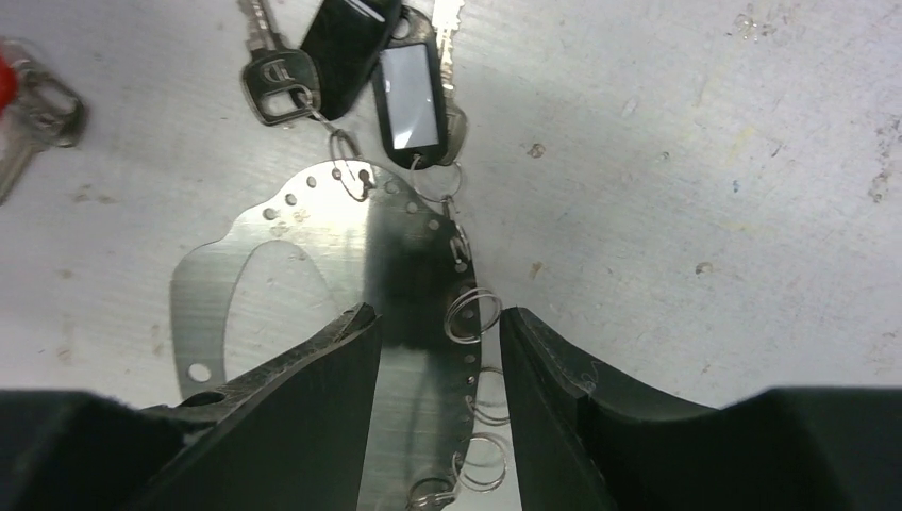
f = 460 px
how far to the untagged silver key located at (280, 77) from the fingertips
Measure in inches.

Something like 3.5in.

